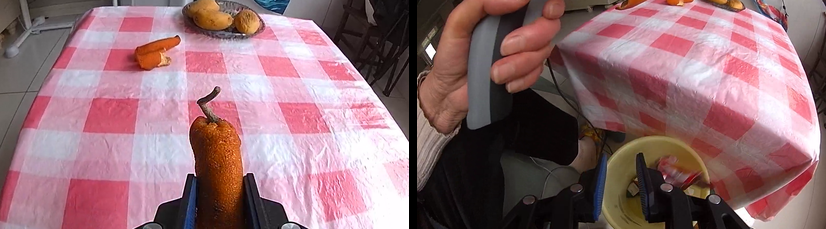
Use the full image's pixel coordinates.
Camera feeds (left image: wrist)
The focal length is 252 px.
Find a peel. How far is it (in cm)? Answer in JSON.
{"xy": [218, 208], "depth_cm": 10.3}
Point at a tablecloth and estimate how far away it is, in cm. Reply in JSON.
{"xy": [153, 118], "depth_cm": 25.9}
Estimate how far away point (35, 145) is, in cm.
20.5
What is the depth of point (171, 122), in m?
0.26
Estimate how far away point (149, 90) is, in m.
0.29
